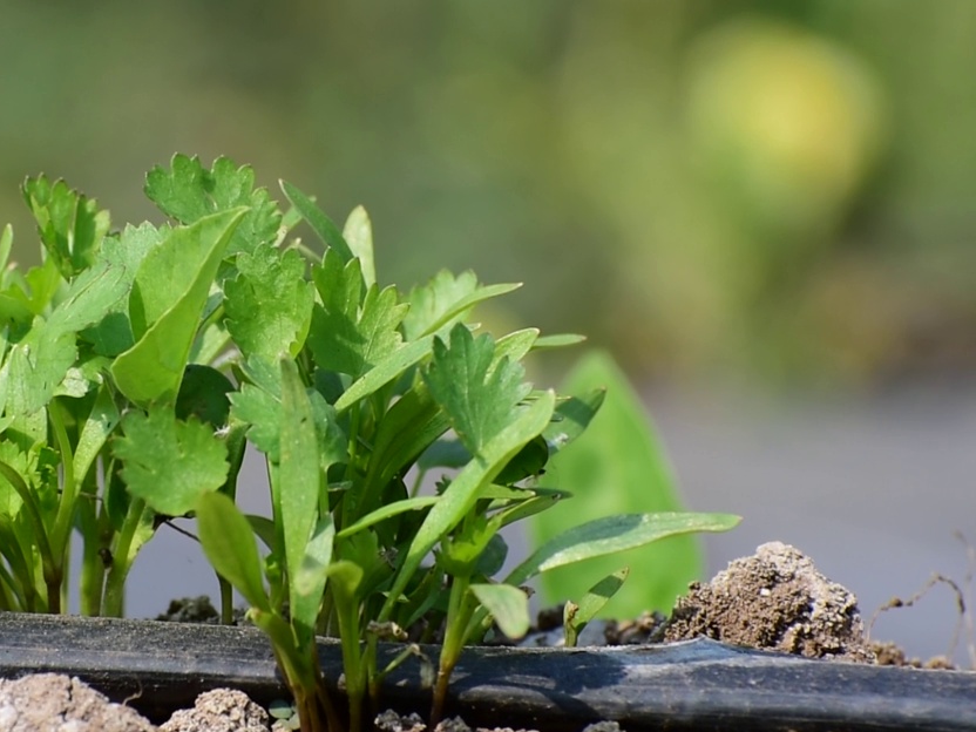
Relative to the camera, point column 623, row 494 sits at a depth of 34.2 centimetres.
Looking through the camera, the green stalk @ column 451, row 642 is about 23.3 centimetres away.
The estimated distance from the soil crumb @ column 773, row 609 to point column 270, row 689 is 7.1 centimetres.
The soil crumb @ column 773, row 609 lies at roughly 26.0 centimetres from the camera.
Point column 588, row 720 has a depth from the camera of 23.6 centimetres.
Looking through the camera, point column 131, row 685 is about 24.2 centimetres away.
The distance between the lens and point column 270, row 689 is 24.2 centimetres.
